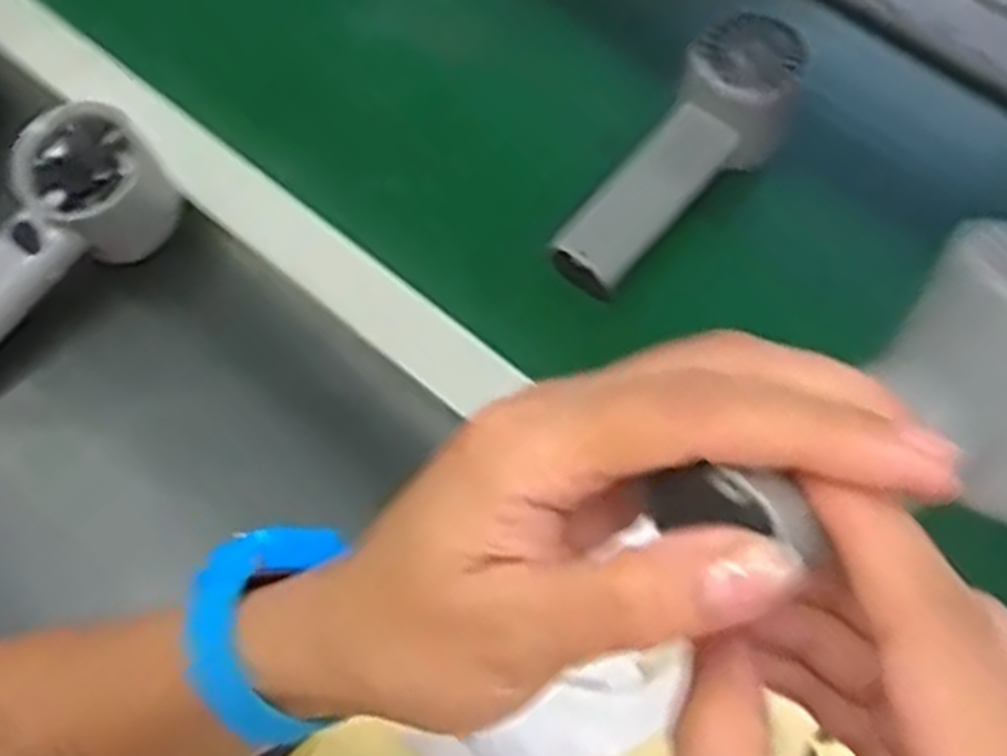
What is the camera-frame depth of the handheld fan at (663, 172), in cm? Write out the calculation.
Edge pixels: (783, 22), (590, 294)
Physical span parallel to the image plane ≈ 16.3 cm
Span in the image = √((783 - 590)² + (294 - 22)²) = 334 px
Focal length ≈ 1100 px
Distance = focal length · physical span / span in the image = 1100 · 16.3 / 334 = 53.7 cm
